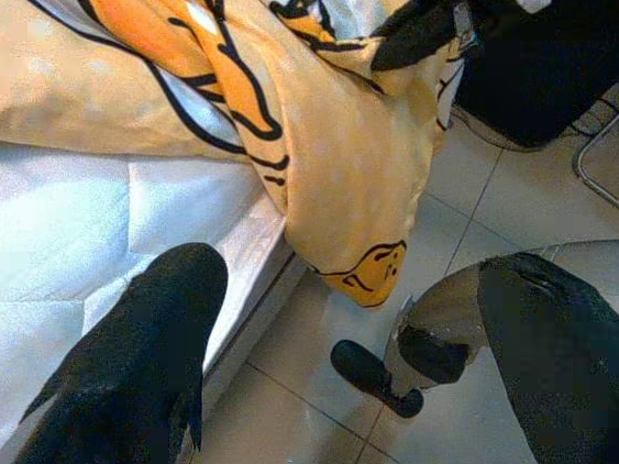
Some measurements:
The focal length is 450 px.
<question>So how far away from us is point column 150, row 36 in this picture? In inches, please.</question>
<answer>9.8 in</answer>
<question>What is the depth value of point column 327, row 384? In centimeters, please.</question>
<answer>80.3 cm</answer>
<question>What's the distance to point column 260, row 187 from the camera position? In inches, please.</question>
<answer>12.8 in</answer>
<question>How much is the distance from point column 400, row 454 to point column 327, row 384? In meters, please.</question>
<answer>0.174 m</answer>
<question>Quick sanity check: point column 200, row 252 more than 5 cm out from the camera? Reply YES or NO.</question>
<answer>YES</answer>
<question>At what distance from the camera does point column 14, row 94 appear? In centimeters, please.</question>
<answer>20.9 cm</answer>
